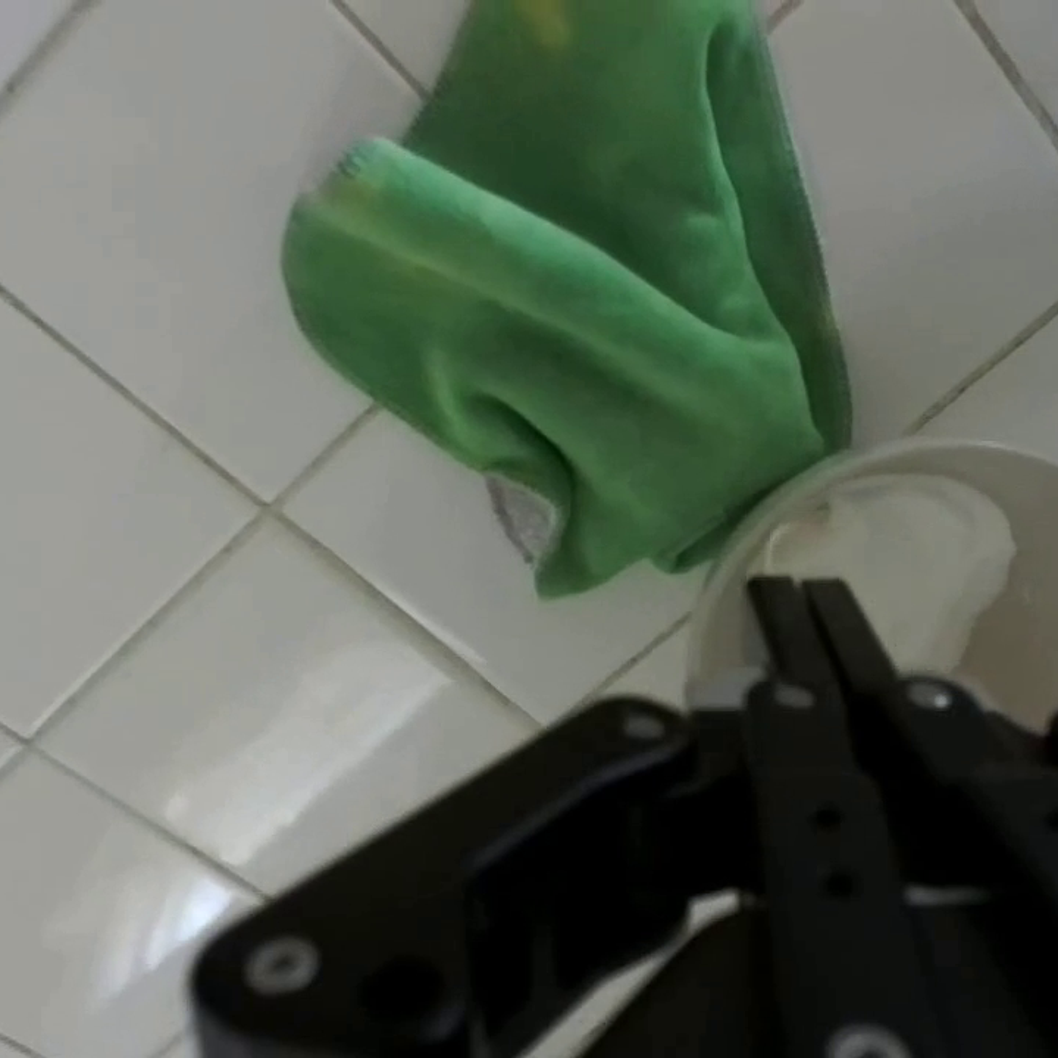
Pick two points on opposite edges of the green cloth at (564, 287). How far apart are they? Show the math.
Real size ≈ 13.2 cm
Opposite edges: (320, 351), (811, 224)
Size in pixels = √((811 − 320)² + (351 − 224)²) = 507 px
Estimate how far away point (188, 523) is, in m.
0.306
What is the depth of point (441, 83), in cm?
25.9
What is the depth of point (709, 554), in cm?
30.6
